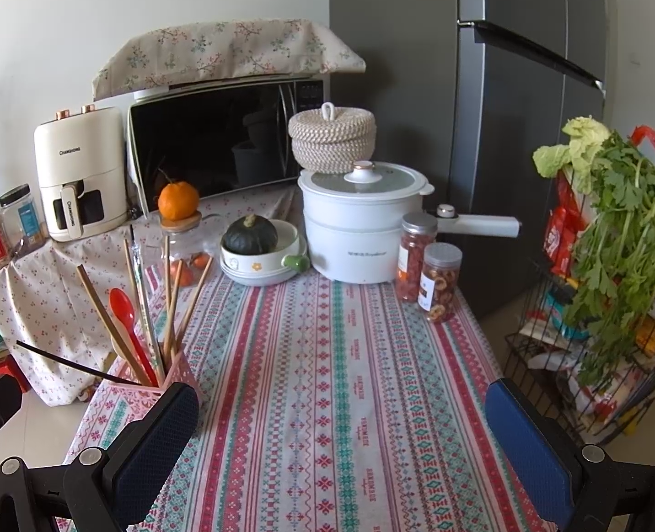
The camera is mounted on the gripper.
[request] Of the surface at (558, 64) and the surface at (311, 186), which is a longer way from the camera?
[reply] The surface at (558, 64).
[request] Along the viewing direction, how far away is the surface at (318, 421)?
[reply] 387 millimeters.
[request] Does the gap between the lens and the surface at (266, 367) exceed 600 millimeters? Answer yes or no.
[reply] No.
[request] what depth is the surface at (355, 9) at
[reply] 804 millimeters.
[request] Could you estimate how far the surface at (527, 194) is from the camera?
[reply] 834 millimeters.
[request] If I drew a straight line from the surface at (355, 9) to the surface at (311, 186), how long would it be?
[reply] 681 millimeters.
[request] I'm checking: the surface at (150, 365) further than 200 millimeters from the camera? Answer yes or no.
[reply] Yes.
